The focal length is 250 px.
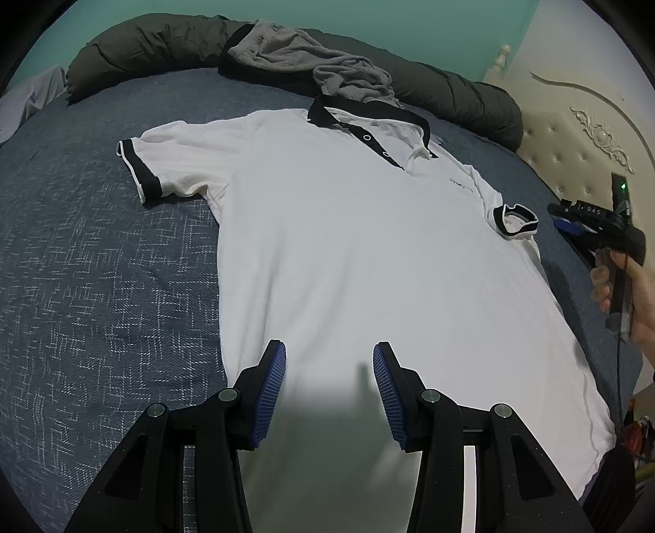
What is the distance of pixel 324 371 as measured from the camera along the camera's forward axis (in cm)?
13.8

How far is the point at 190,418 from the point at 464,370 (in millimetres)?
177

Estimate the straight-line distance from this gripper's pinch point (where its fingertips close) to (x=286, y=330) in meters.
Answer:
0.029

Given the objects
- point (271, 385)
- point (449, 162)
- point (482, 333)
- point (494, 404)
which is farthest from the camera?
point (449, 162)

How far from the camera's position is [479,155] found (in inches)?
23.71

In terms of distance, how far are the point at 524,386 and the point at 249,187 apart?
30.4 centimetres

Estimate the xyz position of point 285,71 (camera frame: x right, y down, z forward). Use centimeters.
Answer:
(-9.2, -46.3, 42.0)

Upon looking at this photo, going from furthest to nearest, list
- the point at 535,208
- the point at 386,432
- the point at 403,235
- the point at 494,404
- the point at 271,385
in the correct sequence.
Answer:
the point at 535,208 > the point at 403,235 > the point at 494,404 > the point at 386,432 > the point at 271,385

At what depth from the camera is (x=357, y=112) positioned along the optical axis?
0.389 meters

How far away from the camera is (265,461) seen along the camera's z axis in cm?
10.0

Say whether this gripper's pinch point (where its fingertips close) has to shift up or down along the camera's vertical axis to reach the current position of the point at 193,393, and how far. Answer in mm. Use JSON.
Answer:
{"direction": "down", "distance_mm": 24}

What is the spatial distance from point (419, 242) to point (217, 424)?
221 millimetres

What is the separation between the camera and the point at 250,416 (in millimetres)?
70

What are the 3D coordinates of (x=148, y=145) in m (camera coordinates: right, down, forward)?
(-0.199, -0.150, 0.202)

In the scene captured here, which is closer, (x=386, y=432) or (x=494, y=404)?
(x=386, y=432)

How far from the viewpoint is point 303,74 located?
431mm

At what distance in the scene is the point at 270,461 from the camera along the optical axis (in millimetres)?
101

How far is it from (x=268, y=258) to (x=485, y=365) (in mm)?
188

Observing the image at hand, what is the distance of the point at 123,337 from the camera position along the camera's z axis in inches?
4.37

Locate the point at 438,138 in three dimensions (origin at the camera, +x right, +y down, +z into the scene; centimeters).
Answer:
(25.7, -32.8, 48.5)

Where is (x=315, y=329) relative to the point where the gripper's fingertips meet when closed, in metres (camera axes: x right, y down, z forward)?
(-0.007, -0.005, 0.021)

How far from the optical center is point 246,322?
139 millimetres

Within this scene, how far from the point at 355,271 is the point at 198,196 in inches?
5.73

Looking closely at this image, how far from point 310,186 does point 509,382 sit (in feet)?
0.836

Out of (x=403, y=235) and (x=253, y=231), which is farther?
(x=403, y=235)

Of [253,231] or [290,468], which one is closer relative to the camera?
[290,468]

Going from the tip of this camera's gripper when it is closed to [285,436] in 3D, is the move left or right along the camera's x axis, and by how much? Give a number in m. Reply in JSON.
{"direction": "left", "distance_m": 0.021}
